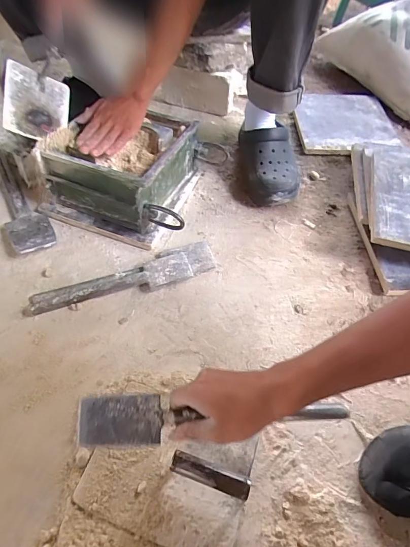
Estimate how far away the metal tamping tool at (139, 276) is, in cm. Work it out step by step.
Opposite edges: (24, 315), (212, 253)
Physical span across the line of sight: about 35.3 cm
Span in pixels = sqrt((212 - 24)^2 + (315 - 253)^2) = 198 px
Focal length: about 350 px
Distance from the camera = focal length * physical span / span in pixels = 350 * 35.3 / 198 = 62.4 cm
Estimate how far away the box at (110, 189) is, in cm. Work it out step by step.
Opposite edges: (39, 177), (198, 177)
Physical span across the line of sight: about 31.7 cm
Span in pixels = 198 - 39 = 159 px
Distance from the camera = focal length * physical span / span in pixels = 350 * 31.7 / 159 = 69.8 cm
